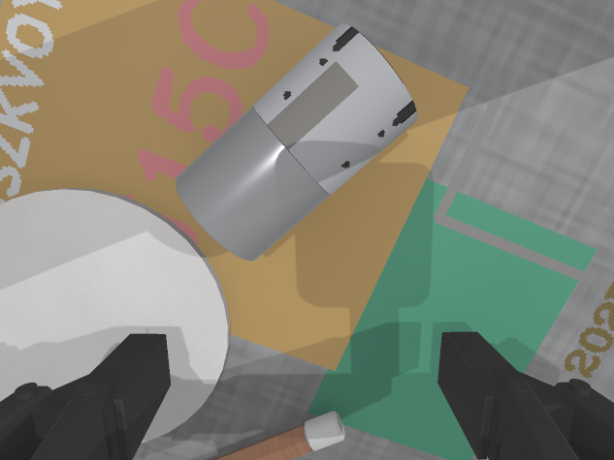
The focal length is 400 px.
* **camera-to-battery seen at (297, 144) distance:** 97 mm
* **the coaster seen at (104, 293) depth from viewpoint:** 137 mm
* **measured distance the battery seen at (297, 144) to the coaster seen at (104, 293):** 89 mm
* **Distance (the spot at pixel (442, 188), the spot at pixel (58, 63)):** 128 mm
* **distance between the spot at pixel (484, 219) and the spot at pixel (317, 239):** 57 mm
* **distance between the spot at pixel (585, 37) and the spot at pixel (49, 373):** 211 mm
